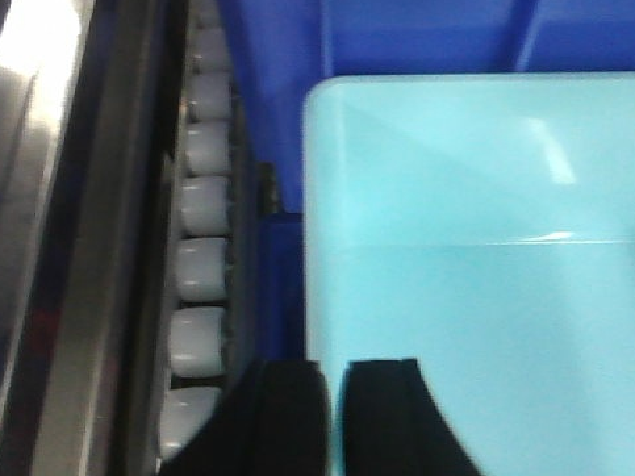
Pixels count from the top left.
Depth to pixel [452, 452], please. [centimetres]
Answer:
About 8.4 cm
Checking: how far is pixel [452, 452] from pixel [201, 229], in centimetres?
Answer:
About 25.8 cm
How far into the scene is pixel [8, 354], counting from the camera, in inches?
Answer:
About 10.5 in
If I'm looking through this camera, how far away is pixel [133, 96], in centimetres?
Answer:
About 37.7 cm
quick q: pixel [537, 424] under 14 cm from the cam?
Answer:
No
